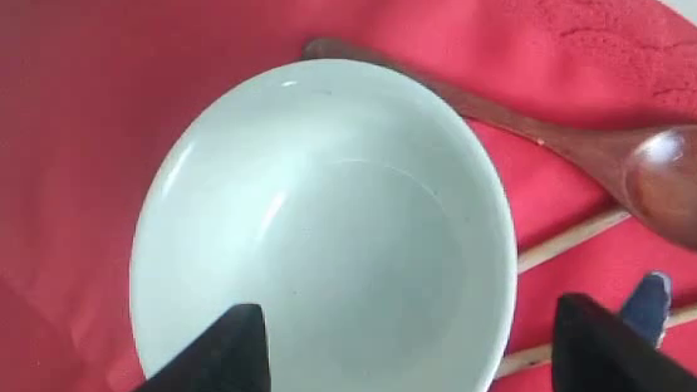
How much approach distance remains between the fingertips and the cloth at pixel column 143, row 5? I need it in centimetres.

18.4

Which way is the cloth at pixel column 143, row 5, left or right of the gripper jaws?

left

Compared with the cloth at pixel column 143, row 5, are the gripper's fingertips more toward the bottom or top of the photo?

bottom

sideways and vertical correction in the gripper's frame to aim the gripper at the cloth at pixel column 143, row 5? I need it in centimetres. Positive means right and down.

(-11.2, -4.7)

